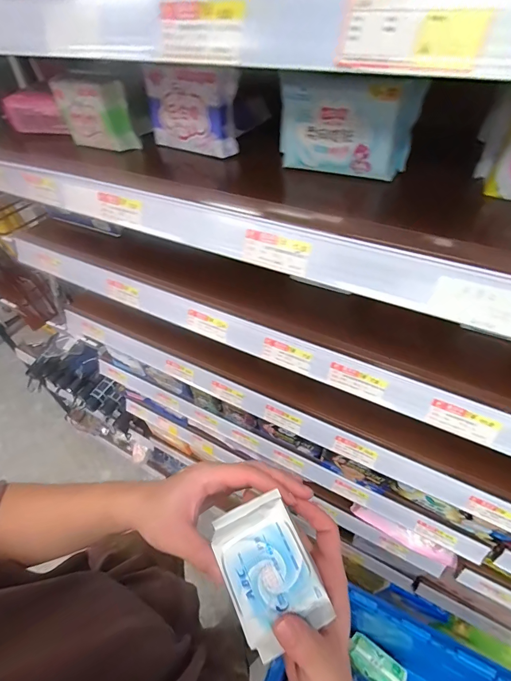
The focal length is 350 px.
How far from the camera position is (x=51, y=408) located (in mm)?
2086

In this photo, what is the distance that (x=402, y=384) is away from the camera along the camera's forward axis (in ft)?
1.22

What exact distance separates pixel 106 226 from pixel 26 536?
453mm

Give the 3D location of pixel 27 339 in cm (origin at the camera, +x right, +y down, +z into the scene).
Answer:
(-95.6, -0.3, 144.5)

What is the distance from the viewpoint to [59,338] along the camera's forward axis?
127.8 cm

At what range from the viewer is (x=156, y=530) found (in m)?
0.31

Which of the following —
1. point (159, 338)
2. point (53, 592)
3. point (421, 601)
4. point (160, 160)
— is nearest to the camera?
point (53, 592)

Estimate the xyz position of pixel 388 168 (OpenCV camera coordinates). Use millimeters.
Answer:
(129, -167, 336)

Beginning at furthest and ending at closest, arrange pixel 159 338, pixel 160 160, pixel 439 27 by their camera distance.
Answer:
pixel 159 338 > pixel 160 160 > pixel 439 27

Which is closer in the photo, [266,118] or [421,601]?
[266,118]

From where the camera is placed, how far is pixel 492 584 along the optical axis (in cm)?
66.3

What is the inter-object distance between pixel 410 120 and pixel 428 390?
259mm

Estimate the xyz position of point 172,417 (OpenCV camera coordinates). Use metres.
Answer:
(-0.241, 0.223, 1.003)

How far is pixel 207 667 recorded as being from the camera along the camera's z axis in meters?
0.50

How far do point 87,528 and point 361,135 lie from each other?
46.5 centimetres

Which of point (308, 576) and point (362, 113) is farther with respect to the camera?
point (362, 113)

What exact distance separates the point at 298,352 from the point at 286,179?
20.0 cm

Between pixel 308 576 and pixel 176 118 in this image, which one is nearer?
pixel 308 576

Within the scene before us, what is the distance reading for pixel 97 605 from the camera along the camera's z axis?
37.6cm

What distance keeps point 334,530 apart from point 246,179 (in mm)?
393

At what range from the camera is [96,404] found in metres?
1.17

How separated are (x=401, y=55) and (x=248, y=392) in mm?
478

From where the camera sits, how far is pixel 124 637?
353mm
